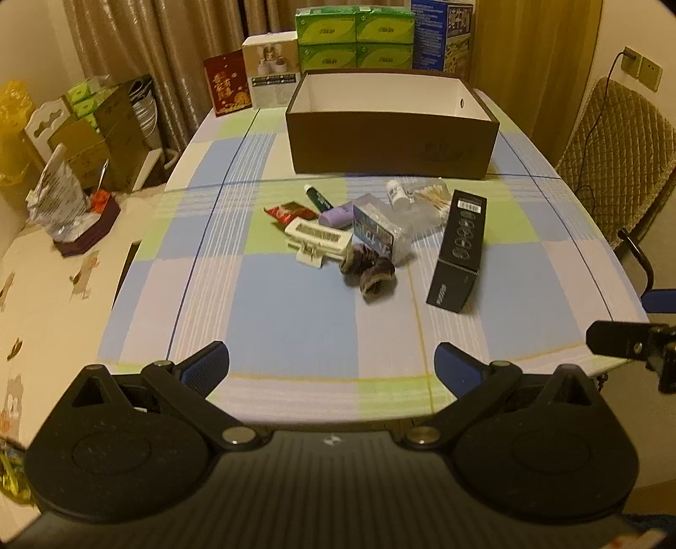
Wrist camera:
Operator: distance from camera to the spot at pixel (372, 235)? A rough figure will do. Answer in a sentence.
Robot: The distance from the camera to the spot at pixel (372, 235) is 16 in.
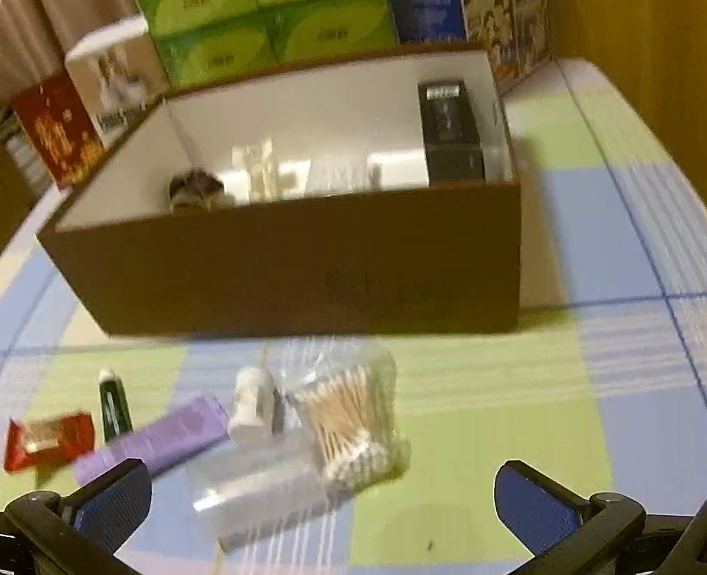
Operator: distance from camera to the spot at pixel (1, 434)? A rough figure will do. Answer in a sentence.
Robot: The distance from the camera to the spot at pixel (1, 434) is 14 in.
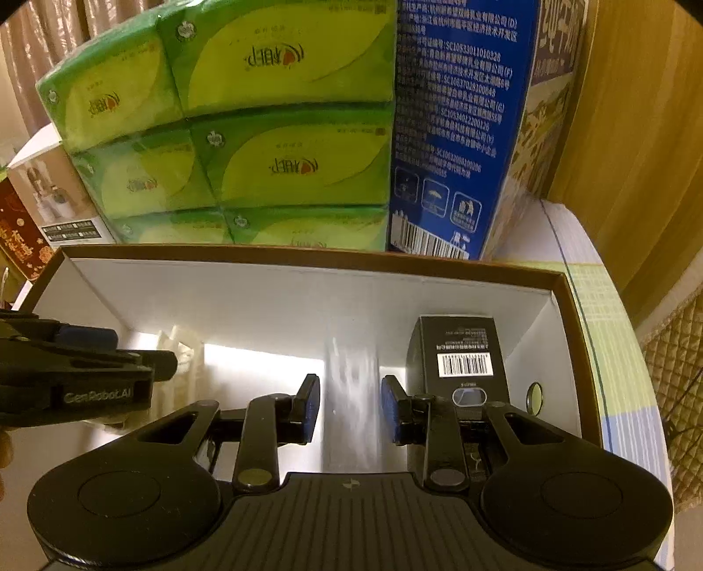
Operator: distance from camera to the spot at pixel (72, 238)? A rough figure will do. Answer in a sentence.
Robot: The distance from the camera to the spot at pixel (72, 238) is 10 in.
